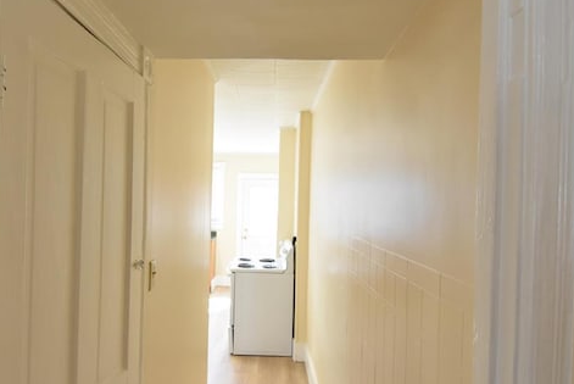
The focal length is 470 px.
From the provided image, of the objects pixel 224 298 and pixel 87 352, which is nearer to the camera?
pixel 87 352

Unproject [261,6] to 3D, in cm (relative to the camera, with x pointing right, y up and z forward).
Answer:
(-6, 44, 115)

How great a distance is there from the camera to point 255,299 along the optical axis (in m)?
4.55

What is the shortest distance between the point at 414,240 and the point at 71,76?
93 cm

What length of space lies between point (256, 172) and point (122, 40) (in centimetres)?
709

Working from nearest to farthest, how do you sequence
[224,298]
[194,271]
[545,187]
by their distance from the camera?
[545,187] < [194,271] < [224,298]

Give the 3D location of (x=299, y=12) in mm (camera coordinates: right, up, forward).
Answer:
(28, 439, 1186)

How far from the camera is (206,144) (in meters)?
3.00

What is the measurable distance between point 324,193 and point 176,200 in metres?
1.40

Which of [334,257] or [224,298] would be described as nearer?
[334,257]

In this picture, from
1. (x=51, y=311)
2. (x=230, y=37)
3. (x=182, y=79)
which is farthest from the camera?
(x=182, y=79)

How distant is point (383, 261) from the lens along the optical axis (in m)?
1.61

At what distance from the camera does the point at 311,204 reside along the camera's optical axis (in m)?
4.35

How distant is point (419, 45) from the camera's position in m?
1.25

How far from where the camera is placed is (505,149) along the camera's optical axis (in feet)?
1.95

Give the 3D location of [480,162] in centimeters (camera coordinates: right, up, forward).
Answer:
(25, 4, 65)

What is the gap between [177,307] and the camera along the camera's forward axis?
2.21 m

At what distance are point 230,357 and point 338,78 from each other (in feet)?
9.56

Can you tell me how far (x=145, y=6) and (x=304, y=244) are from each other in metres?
3.56

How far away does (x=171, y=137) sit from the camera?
202 centimetres

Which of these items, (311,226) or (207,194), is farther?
(311,226)

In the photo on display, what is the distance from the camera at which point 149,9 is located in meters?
1.17

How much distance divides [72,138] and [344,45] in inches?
34.0
